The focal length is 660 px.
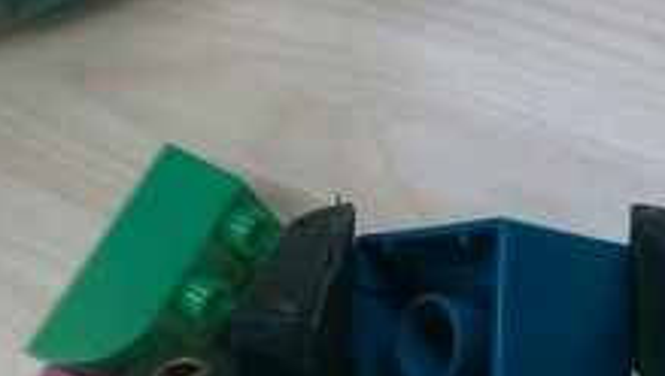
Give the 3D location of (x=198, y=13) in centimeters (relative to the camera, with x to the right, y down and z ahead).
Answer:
(-3.7, -4.9, 19.6)

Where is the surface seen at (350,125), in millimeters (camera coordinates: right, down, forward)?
(5, -16, 172)

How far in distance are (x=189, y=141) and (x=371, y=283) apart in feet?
0.311

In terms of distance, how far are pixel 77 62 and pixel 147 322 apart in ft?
0.321

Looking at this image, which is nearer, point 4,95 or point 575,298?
point 575,298

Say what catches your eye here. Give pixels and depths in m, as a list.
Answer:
- green block [159, 265]: 0.133 m
- toy building block [493, 347]: 0.080 m

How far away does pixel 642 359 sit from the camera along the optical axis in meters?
0.088

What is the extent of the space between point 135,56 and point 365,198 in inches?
3.13

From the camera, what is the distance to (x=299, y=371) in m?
0.071

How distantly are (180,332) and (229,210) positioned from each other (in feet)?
0.086

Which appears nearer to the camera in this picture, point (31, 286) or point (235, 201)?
point (235, 201)

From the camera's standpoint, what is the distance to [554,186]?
0.154 meters

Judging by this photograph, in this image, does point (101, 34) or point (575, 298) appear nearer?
point (575, 298)

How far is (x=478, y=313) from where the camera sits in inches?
3.42

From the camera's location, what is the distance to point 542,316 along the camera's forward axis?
3.26 inches

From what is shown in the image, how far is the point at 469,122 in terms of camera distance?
0.165 meters

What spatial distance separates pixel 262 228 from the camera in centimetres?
14.1

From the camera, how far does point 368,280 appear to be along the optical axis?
0.327 feet
